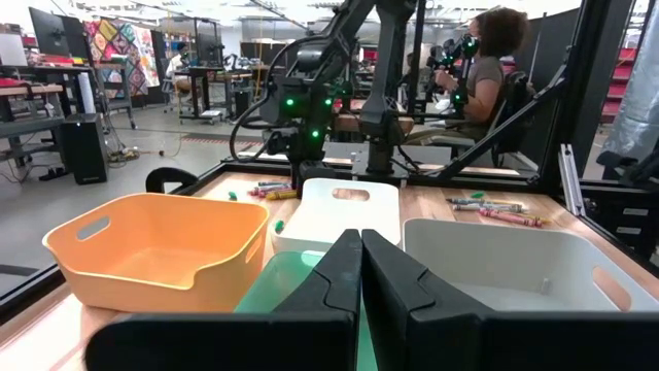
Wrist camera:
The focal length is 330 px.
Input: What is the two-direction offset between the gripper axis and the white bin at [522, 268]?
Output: To center the white bin at [522, 268] on the tool axis, the gripper moves 0.216 m right and 0.168 m down.
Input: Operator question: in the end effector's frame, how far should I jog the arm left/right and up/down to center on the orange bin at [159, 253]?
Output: The gripper should go 0.243 m left and 0.179 m down.
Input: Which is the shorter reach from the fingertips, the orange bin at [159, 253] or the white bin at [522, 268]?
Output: My pick is the white bin.
